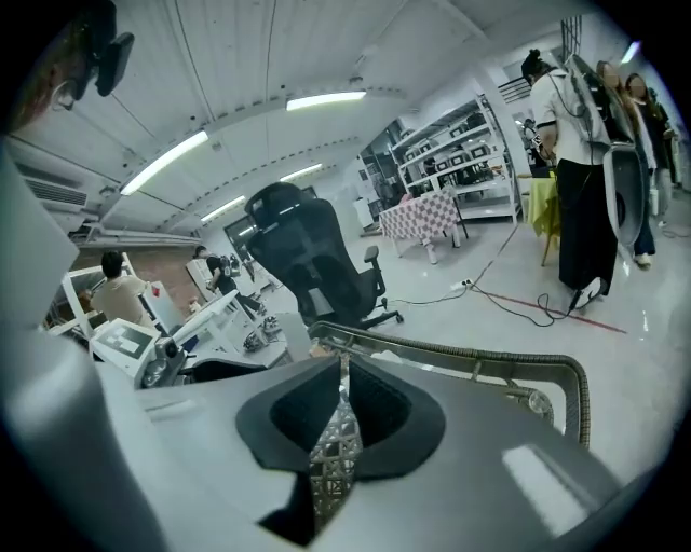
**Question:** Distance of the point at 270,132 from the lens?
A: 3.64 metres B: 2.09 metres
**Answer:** B

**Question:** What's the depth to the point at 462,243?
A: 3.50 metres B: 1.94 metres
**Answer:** B

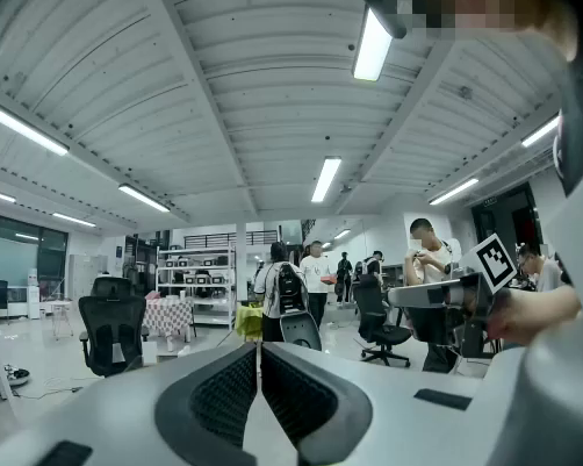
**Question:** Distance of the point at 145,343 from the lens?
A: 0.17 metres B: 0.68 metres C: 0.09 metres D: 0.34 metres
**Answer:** B

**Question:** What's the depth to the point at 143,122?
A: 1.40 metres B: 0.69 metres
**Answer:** A

